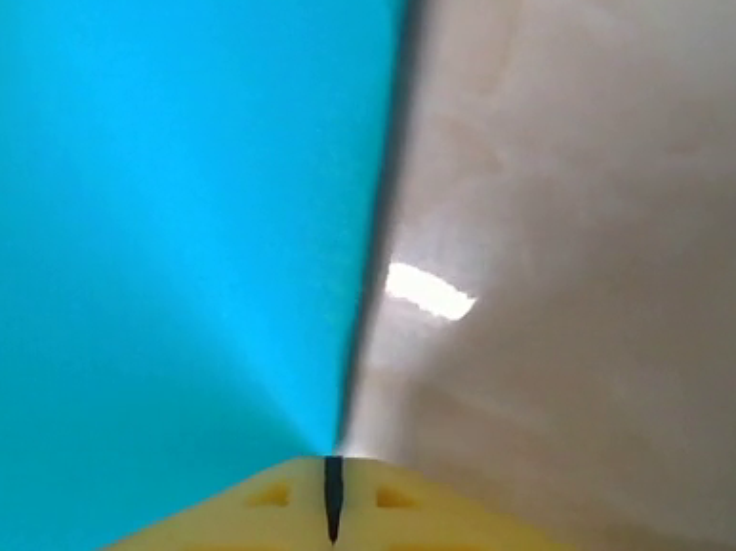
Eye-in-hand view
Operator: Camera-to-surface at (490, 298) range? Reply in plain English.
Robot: The picture puts the surface at (490, 298) at a depth of 8.5 centimeters.
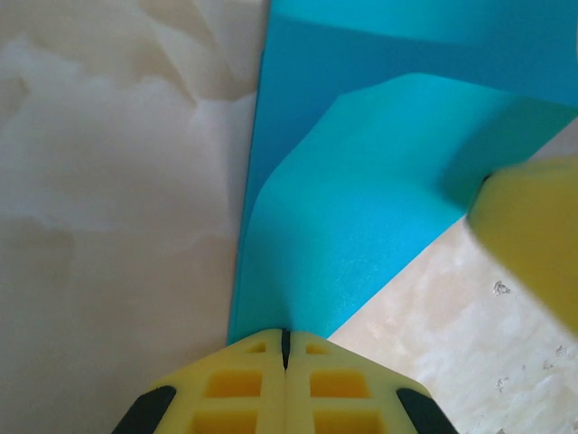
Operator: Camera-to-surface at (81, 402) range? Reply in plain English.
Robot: The picture puts the surface at (81, 402) at a depth of 7.5 centimeters.
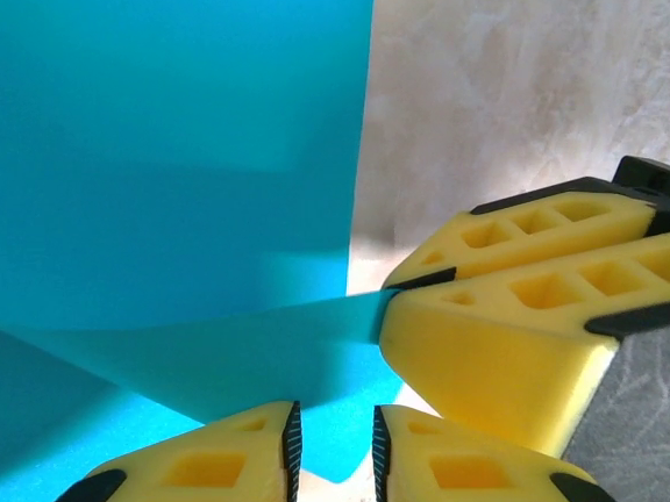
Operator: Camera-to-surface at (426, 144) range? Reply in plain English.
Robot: The picture puts the surface at (426, 144) at a depth of 14.4 centimeters.
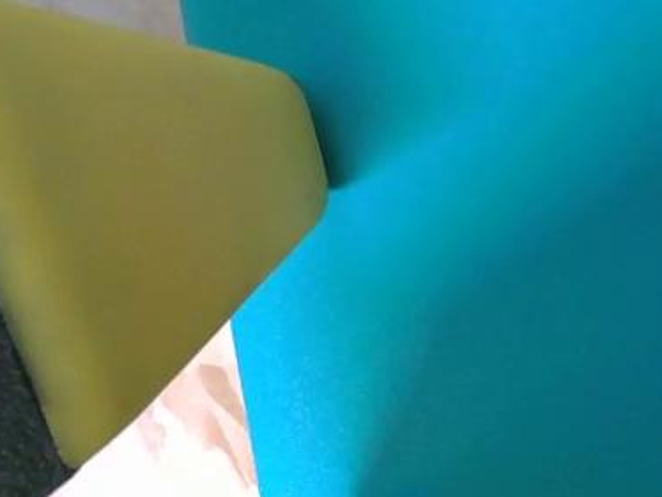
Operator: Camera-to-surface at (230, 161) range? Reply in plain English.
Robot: The picture puts the surface at (230, 161) at a depth of 6.4 centimeters.
